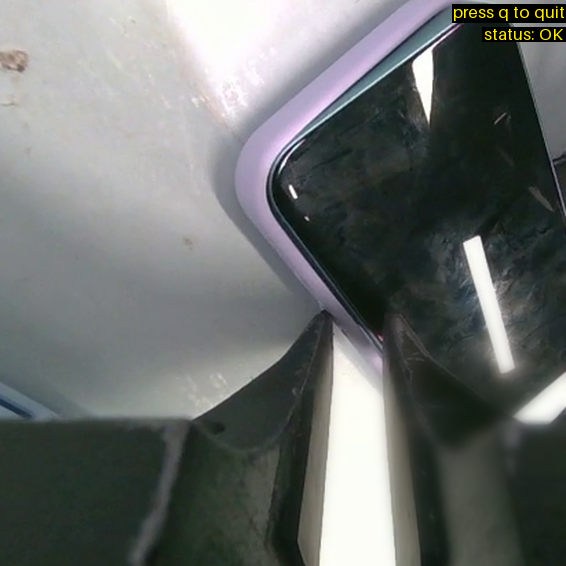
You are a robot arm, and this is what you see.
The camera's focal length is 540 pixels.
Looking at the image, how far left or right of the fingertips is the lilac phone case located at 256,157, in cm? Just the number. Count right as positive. -2.1
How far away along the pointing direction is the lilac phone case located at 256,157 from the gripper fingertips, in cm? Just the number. 0.9
